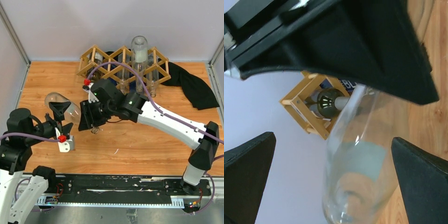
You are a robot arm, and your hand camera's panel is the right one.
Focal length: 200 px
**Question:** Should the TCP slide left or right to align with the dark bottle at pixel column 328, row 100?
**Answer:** Left.

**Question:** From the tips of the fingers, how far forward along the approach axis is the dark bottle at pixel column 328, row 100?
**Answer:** About 23.0 cm, forward only.

